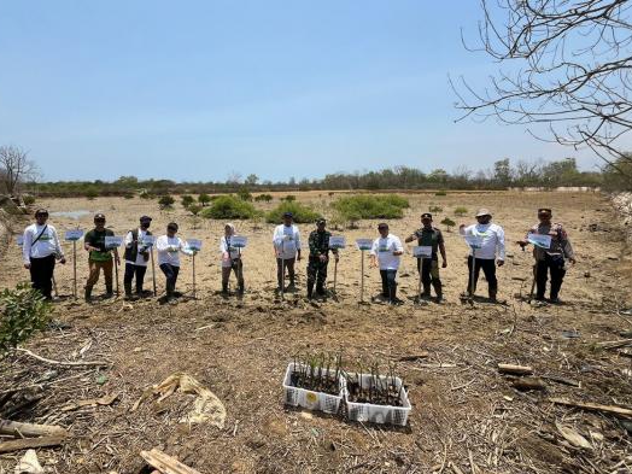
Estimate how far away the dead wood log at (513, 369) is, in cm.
464.5
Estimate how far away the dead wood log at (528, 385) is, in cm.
437.5
